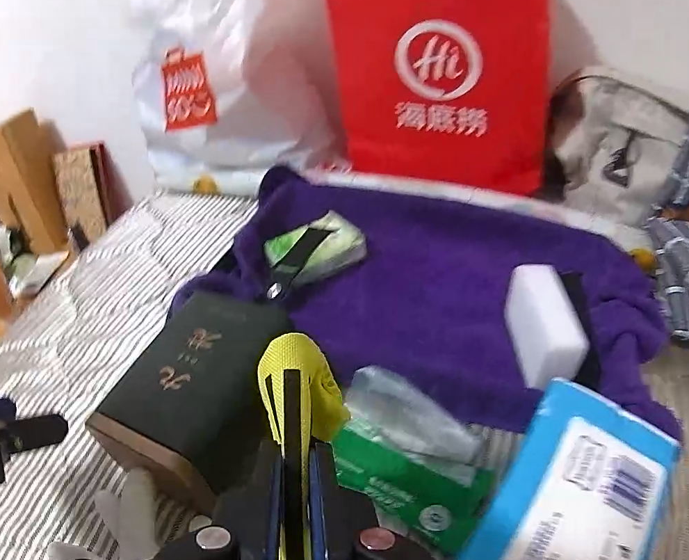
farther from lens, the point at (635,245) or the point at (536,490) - The point at (635,245)
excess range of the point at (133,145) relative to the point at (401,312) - 40.6 centimeters
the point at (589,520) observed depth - 14.8 centimeters
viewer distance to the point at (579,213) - 38.4 centimeters
